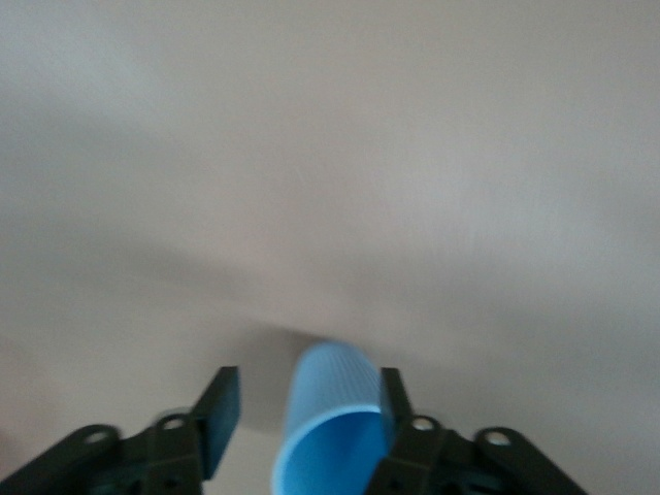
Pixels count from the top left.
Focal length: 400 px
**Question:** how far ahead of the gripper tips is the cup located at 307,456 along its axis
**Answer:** 0.053 meters.

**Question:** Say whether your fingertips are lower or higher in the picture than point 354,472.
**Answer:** Higher.

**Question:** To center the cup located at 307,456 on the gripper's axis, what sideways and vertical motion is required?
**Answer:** Left: 0.004 meters, down: 0.057 meters.

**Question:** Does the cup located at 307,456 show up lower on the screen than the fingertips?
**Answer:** Yep.

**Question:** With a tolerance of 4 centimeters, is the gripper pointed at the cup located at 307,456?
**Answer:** Nope.

